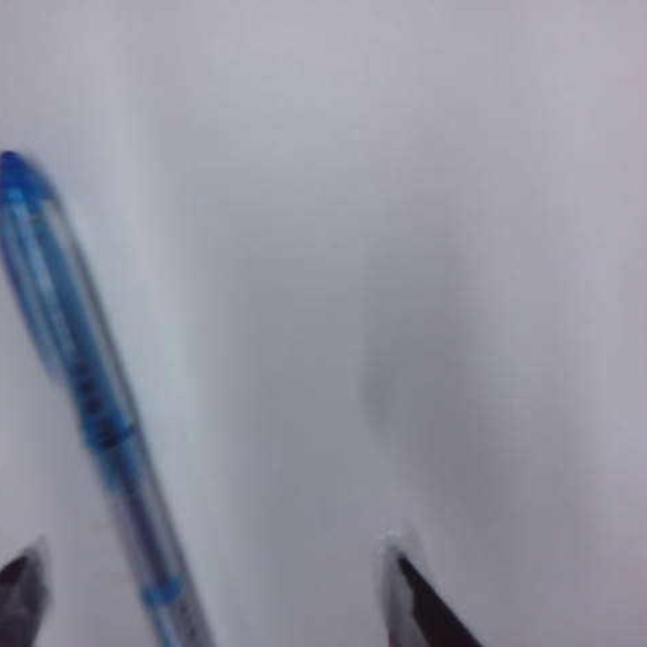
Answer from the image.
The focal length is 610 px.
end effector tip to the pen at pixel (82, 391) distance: 5.8 centimetres
